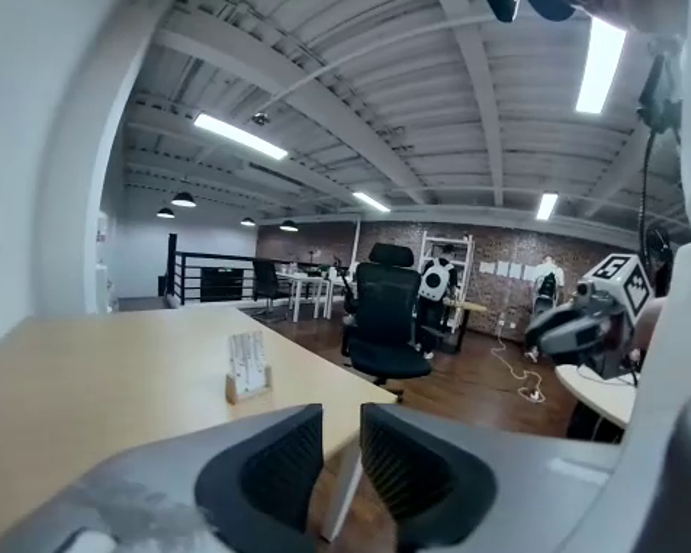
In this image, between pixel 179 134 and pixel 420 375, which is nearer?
pixel 420 375

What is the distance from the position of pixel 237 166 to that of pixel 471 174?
4.206m

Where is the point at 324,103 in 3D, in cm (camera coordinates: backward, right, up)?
(-201.2, -20.2, 183.6)

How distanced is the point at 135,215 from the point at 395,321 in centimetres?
545.9

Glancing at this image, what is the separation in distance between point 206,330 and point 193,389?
37.4 cm

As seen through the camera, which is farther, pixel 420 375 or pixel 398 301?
pixel 398 301

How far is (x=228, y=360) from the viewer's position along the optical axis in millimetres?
504

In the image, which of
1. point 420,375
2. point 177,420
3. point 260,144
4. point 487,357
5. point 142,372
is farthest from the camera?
point 487,357

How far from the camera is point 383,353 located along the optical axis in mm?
1345

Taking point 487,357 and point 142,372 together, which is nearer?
point 142,372

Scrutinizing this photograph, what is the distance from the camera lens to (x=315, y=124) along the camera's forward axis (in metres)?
2.662

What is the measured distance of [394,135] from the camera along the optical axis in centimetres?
272.7

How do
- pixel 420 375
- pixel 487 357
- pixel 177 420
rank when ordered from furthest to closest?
pixel 487 357, pixel 420 375, pixel 177 420

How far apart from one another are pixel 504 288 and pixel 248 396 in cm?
475.3

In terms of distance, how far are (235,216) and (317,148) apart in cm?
310.7

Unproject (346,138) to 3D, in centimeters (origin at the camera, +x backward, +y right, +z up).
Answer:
(-245.9, 2.2, 168.2)

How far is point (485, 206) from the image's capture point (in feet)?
12.430

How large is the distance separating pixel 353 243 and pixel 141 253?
16.237 ft

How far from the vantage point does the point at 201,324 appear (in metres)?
0.708

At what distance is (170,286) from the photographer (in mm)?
3231

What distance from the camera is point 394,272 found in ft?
5.218

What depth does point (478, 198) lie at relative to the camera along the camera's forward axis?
3914mm

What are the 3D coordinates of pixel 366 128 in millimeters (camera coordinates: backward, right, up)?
(-2563, 284, 1910)
